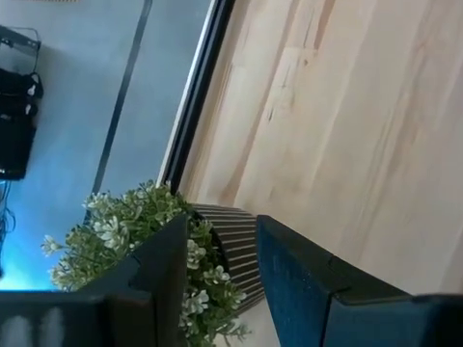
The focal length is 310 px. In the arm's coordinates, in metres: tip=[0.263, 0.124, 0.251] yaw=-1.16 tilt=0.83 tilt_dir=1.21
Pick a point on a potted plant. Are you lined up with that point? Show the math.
Potted plant: pixel (127, 217)
Where the gripper would land if lowered vertically: (368, 233)
Offset right in the picture ≈ -0.130 m
Offset up in the picture ≈ 0.013 m
Picture right, in the arm's axes = (cos(yaw), sin(yaw)) = (cos(-1.16), sin(-1.16)) = (0.399, -0.917)
Picture up, in the arm's axes = (-sin(yaw), cos(yaw)) = (0.917, 0.399)
Move = offset right × picture right + offset up × picture up = -0.130 × (0.399, -0.917) + 0.013 × (0.917, 0.399) = (-0.040, 0.124) m
Goal = tip + move = (0.263, 0.124) + (-0.040, 0.124) = (0.223, 0.248) m
Distance to move = √((-0.040)² + 0.124²) = 0.130 m
Lined up (within 0.02 m)? 0.130 ≥ 0.02, so no
